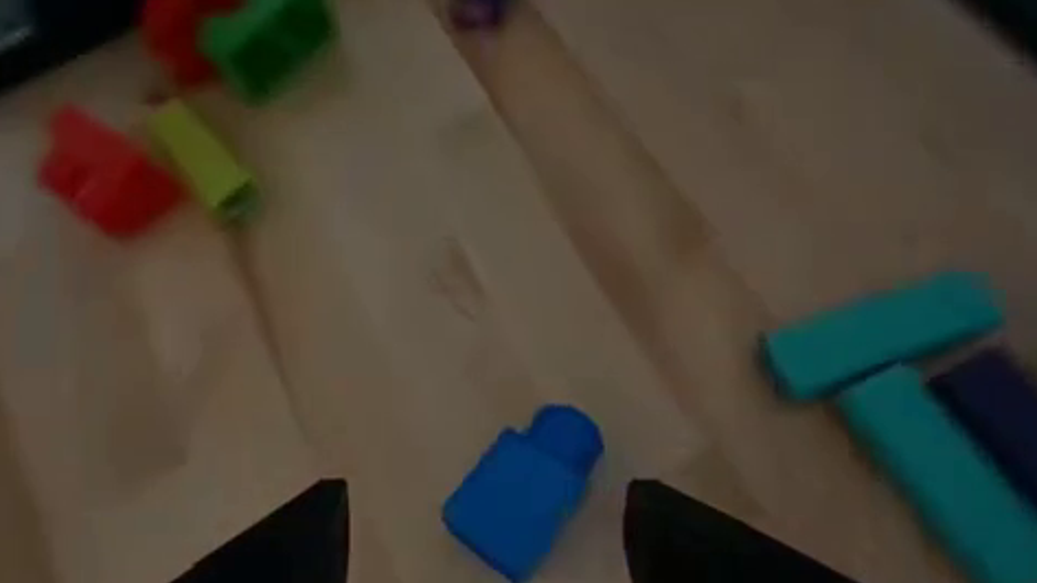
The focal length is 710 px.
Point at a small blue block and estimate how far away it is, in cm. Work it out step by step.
Pixel: (520, 494)
Edges: (477, 554), (585, 413)
Apparent size = √((585 − 477)² + (554 − 413)²) = 178 px
Real size ≈ 6.1 cm
Depth = focal length × real size / apparent size = 710 × 6.1 / 178 = 24.3 cm
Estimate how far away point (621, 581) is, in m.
0.24
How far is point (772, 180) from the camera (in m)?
0.29
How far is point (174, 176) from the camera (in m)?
0.35
